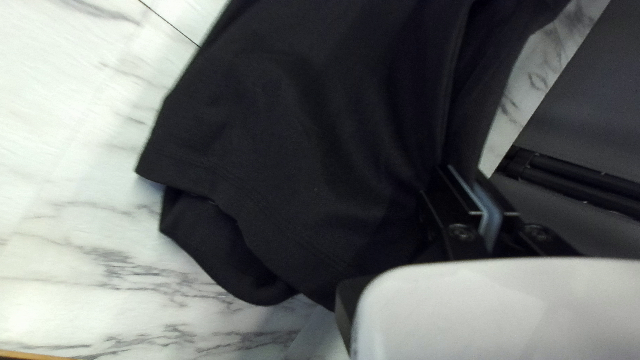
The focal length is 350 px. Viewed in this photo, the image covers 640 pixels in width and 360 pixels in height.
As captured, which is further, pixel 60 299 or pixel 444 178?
pixel 60 299

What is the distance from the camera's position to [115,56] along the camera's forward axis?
0.780 ft

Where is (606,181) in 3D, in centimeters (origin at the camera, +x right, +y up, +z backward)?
(36.7, 0.0, -43.3)

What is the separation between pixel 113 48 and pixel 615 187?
21.50 inches

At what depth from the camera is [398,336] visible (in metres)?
0.07

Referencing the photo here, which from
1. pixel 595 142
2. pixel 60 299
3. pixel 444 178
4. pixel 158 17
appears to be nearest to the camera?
pixel 444 178

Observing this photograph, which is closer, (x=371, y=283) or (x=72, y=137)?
(x=371, y=283)

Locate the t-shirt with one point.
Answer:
(300, 133)

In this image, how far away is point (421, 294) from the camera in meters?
0.07

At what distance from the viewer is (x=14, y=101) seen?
22.0 centimetres

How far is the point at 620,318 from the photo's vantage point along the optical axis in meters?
0.07

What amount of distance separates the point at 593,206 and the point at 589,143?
0.305 feet

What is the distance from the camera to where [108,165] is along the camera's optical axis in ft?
0.85

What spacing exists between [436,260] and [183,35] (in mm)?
235

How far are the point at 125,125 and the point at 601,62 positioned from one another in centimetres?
61.8

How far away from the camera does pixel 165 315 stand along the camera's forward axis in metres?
0.33

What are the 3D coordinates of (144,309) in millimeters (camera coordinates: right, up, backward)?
(-149, -115, -317)

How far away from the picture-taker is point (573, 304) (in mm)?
70
